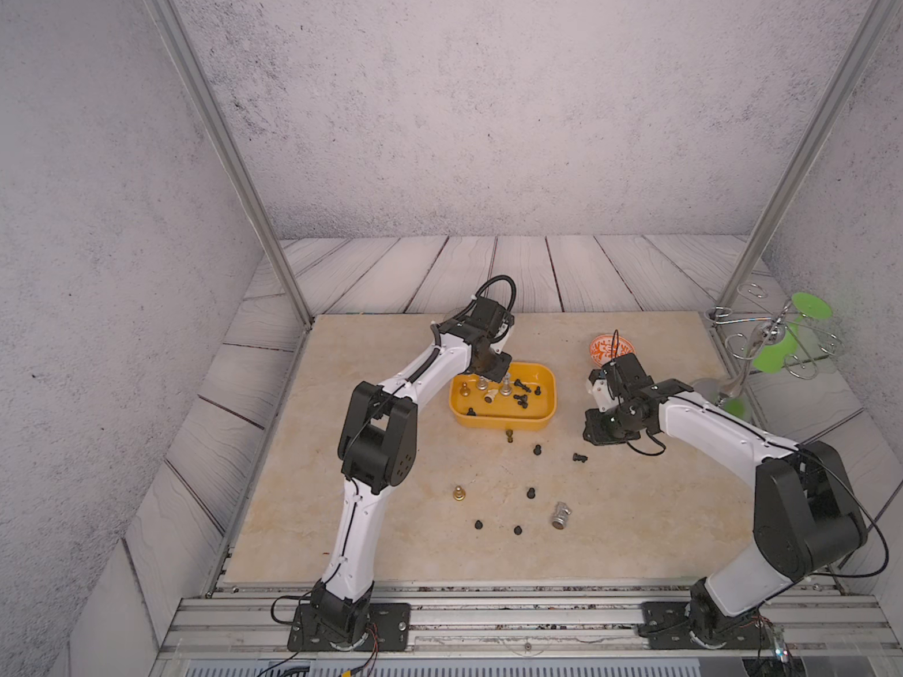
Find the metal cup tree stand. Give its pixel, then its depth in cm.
(781, 339), 82.1 cm
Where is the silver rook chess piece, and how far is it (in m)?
(561, 512), 0.869 m
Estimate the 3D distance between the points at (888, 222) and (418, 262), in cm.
94.4
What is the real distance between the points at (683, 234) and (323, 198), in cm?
86.9
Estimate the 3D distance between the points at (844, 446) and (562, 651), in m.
0.655
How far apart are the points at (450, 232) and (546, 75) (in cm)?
39.7
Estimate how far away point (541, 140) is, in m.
0.908
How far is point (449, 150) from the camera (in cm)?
92.3
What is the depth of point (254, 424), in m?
1.010
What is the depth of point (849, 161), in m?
0.818
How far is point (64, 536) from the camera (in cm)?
55.9
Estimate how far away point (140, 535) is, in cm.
68.2
